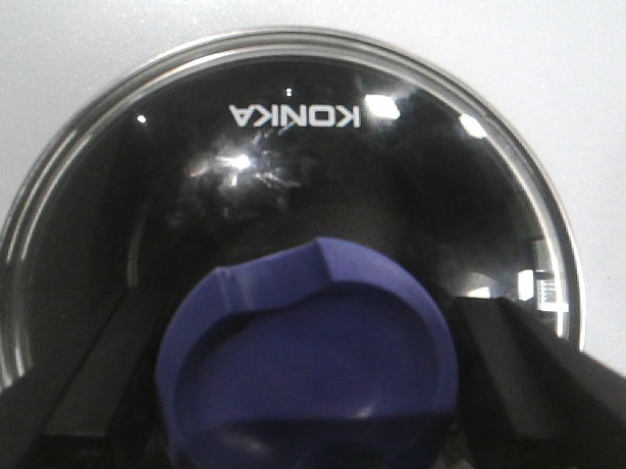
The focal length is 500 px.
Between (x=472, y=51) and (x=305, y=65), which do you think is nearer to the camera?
(x=305, y=65)

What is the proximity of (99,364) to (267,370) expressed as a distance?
0.03m

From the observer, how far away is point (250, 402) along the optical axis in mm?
87

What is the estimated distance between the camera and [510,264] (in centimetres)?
16.1

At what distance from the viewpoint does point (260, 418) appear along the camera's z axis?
87 millimetres

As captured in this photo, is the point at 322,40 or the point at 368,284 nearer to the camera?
the point at 368,284

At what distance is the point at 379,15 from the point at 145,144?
0.450 feet

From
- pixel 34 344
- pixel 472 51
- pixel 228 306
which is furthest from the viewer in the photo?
pixel 472 51

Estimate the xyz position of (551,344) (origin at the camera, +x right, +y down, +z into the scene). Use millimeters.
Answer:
(40, 19, 86)

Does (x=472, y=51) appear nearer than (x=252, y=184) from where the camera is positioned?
No

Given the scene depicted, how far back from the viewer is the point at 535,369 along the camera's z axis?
8.6cm

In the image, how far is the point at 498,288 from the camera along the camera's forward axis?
0.528 ft

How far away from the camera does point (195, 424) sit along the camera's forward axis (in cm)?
8.6

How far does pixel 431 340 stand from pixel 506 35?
0.20 meters

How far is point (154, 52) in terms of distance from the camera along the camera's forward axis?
223mm

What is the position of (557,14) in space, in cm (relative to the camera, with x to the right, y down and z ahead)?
(11.5, -10.4, 23.4)

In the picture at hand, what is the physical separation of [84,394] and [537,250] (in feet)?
0.45

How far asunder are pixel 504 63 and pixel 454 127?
4.07 inches

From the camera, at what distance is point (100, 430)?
0.236 feet

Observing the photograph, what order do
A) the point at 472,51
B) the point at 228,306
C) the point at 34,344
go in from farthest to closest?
the point at 472,51 > the point at 34,344 > the point at 228,306

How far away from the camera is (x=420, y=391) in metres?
0.09

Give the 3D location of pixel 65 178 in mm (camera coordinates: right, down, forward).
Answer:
(-68, -15, 137)
